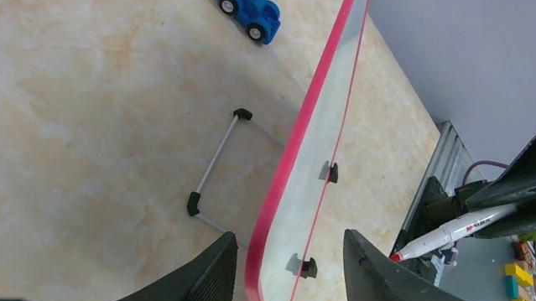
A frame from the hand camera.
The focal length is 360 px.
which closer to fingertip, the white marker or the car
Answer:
the white marker
